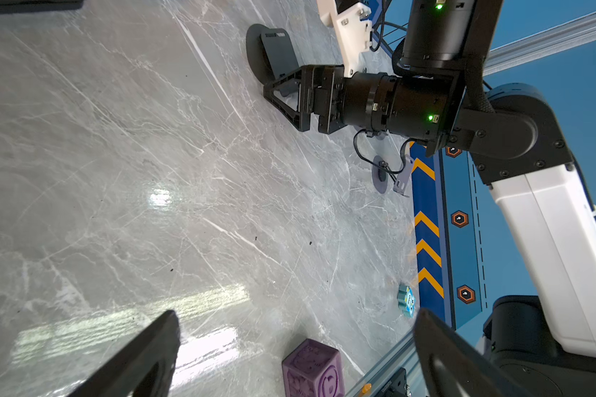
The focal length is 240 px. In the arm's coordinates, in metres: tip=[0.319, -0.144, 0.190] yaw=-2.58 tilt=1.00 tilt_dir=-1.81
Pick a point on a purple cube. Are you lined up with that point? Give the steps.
Purple cube: at (314, 373)
Going straight down, the gripper lands at: (150, 271)
Gap right in the picture ≈ 0.168 m
Gap up in the picture ≈ -0.125 m
Picture right, in the arm's axes = (cos(yaw), sin(yaw)) = (cos(-2.58), sin(-2.58)) = (-0.846, -0.533)
Picture up, in the arm's axes = (-sin(yaw), cos(yaw)) = (0.533, -0.846)
Move = gap right × picture right + gap up × picture up = 0.168 × (-0.846, -0.533) + (-0.125) × (0.533, -0.846) = (-0.209, 0.016) m
Target = tip + move = (0.319, -0.144) + (-0.209, 0.016) = (0.110, -0.128) m
Length of the move = √((-0.209)² + 0.016²) = 0.210 m
Lined up (within 0.02 m)? 0.210 ≥ 0.02, so no
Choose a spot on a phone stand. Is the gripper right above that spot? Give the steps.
Phone stand: at (274, 47)
Going straight down, the gripper lands at: (150, 271)
Gap right in the picture ≈ 0.117 m
Gap up in the picture ≈ 0.252 m
Picture right, in the arm's axes = (cos(yaw), sin(yaw)) = (cos(-2.58), sin(-2.58)) = (-0.846, -0.533)
Picture up, in the arm's axes = (-sin(yaw), cos(yaw)) = (0.533, -0.846)
Move = gap right × picture right + gap up × picture up = 0.117 × (-0.846, -0.533) + 0.252 × (0.533, -0.846) = (0.035, -0.276) m
Target = tip + move = (0.319, -0.144) + (0.035, -0.276) = (0.354, -0.420) m
Length of the move = √(0.035² + (-0.276)²) = 0.278 m
Lined up (within 0.02 m)? 0.278 ≥ 0.02, so no
